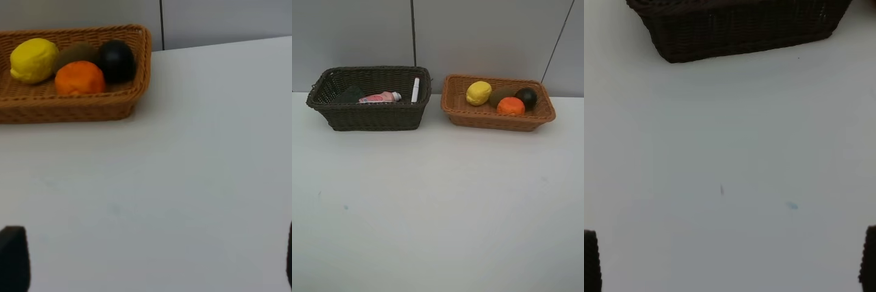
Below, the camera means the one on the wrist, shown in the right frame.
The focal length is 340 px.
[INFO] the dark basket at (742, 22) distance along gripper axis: 41.7 centimeters
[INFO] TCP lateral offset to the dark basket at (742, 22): Right by 4.2 centimeters
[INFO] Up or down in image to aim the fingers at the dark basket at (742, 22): Up
